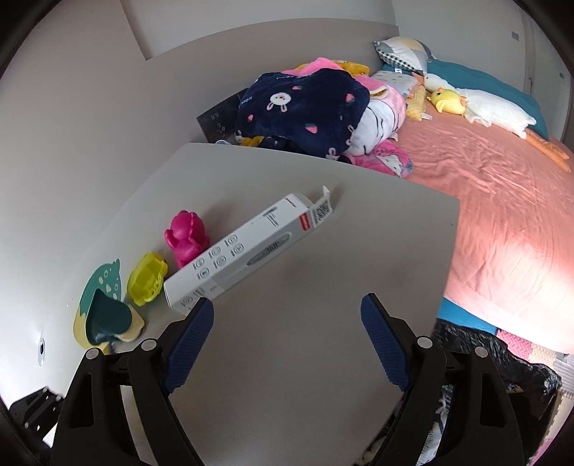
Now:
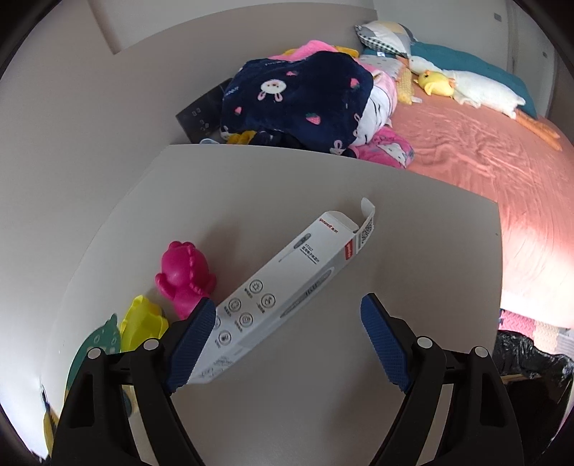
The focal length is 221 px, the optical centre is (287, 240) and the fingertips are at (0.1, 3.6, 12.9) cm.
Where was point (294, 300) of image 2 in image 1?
[258, 252]
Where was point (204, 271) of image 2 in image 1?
[201, 232]
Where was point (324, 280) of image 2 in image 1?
[284, 242]
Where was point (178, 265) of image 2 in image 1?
[182, 225]
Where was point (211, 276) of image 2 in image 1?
[206, 238]
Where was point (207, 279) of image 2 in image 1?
[203, 239]
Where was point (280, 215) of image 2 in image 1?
[264, 199]
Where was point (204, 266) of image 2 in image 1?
[202, 229]
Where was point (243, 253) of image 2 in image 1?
[232, 223]
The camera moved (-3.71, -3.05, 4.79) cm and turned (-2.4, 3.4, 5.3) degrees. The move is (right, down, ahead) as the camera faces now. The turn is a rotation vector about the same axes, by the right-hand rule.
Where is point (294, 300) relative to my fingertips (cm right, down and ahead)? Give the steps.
Match in image 1: (258, 252)
Lens distortion: small
Without the rotation = (258, 252) rotated by (2.4, -3.4, -5.3) degrees = (245, 246)
Shift in y = 246 − 300 = -54 px
Pixels from centre = 246 − 240 = 6 px
Depth = (focal length × move down − pixels from centre × move ahead) / shift = (221 × (-3.05) − 6 × 4.79) / (-54) = (-674.05 − 28.74) / (-54) = -702.79 / (-54) = 13.0 cm
Right of the camera = (x − centre x) × depth / focal length = (294 − 287) × 13.0 / 221 = 0.4 cm
Down from the camera = (y − centre y) × depth / focal length = (300 − 240) × 13.0 / 221 = 3.5 cm
From the fingertips = (right, down, depth) − fingertips = (0.4, 3.5, 13.0) − (0.1, 3.6, 12.9) = (0.3, -0.1, 0.1) cm
Between the fingers? yes
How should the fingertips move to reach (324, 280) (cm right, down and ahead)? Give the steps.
Match in image 1: (284, 242)
Lens distortion: small
Without the rotation = (284, 242) rotated by (2.4, -3.4, -5.3) degrees = (271, 234)
Shift in x = 271 − 324 = -53 px
Pixels from centre = 271 − 287 = -16 px
Depth = (focal length × move right − pixels from centre × move ahead) / shift = (221 × (-3.71) − (-16) × 4.79) / (-53) = (-819.91 − (-76.64)) / (-53) = -743.27 / (-53) = 14.0 cm
Right of the camera = (x − centre x) × depth / focal length = (324 − 287) × 14.0 / 221 = 2.3 cm
Down from the camera = (y − centre y) × depth / focal length = (280 − 240) × 14.0 / 221 = 2.5 cm
From the fingertips = (right, down, depth) − fingertips = (2.3, 2.5, 14.0) − (0.1, 3.6, 12.9) = (2.2, -1.1, 1.1) cm
Between the fingers? maybe
